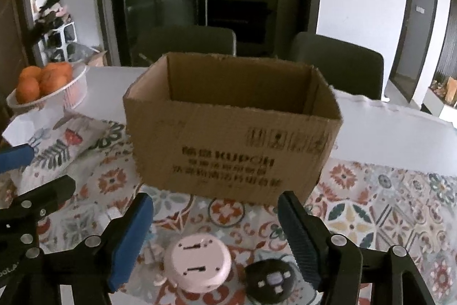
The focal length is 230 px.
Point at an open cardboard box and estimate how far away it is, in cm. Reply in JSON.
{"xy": [233, 137], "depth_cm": 22.6}
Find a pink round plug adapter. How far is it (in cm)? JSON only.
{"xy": [197, 266], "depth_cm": 20.0}
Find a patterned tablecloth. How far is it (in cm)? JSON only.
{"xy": [394, 214], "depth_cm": 26.0}
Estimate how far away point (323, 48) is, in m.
0.692
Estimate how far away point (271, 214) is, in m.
0.284
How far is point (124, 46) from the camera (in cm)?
166.1
